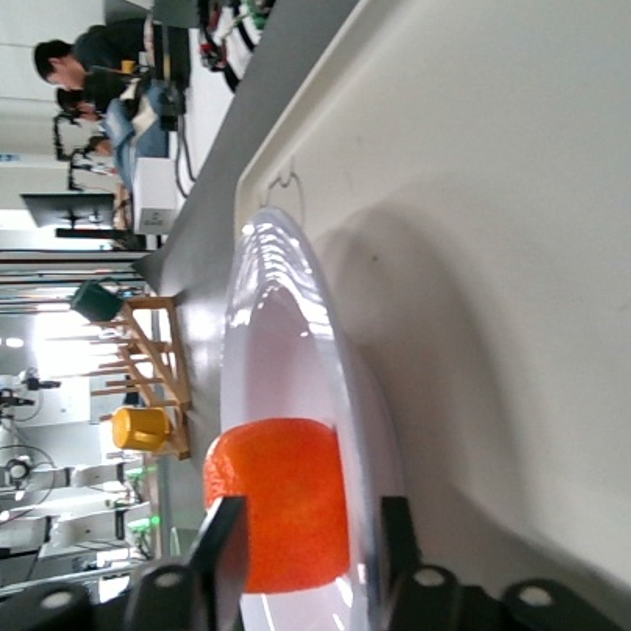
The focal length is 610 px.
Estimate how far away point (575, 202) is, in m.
0.126
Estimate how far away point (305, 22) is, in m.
0.311
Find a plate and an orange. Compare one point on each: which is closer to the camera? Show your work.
Plate: pixel (289, 361), depth ≈ 28.4 cm
Orange: pixel (278, 463), depth ≈ 21.6 cm
Comparison: 21.6 < 28.4
Answer: orange
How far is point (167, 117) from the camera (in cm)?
105.0
